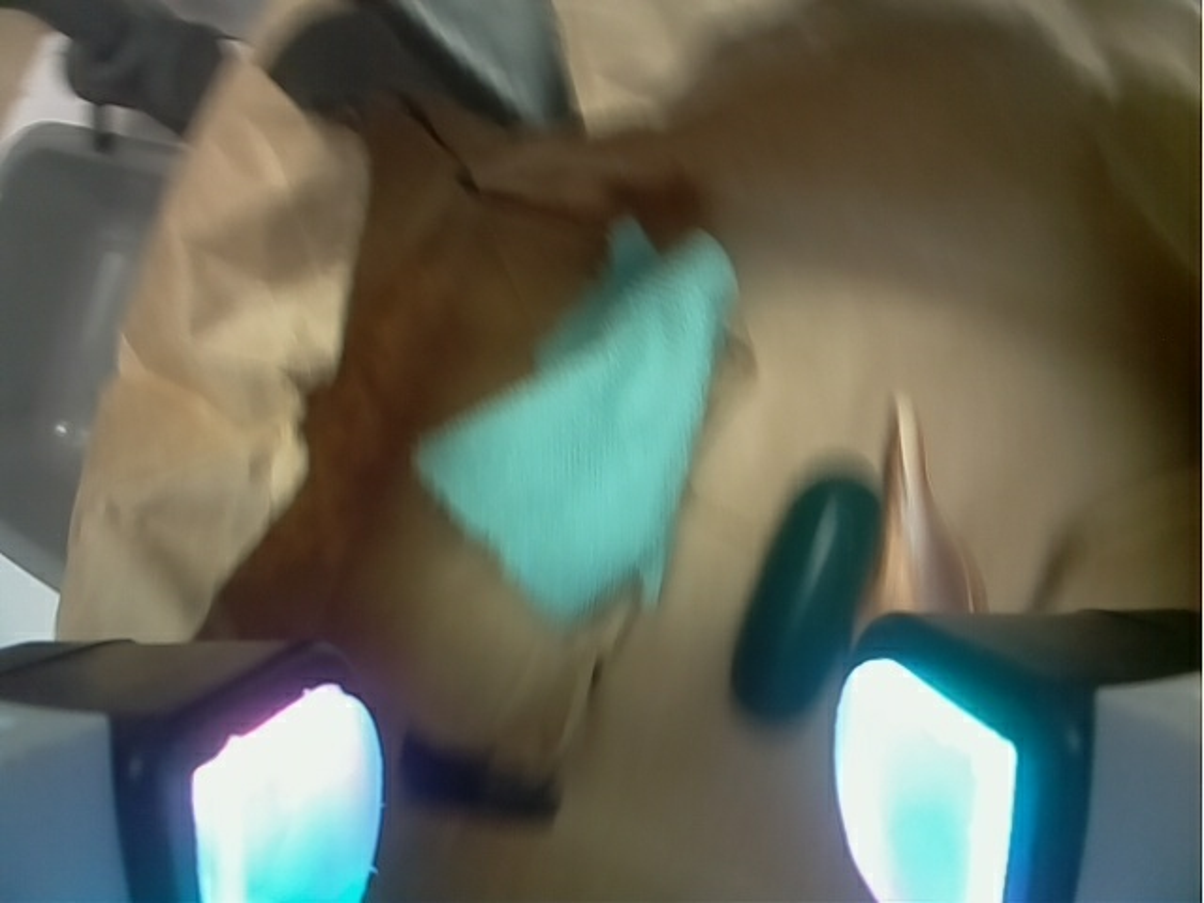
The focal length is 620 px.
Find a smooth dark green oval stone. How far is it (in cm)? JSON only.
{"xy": [817, 572], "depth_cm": 16.0}
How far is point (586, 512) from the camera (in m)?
0.158
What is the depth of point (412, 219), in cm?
16.7
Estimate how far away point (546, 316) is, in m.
0.193
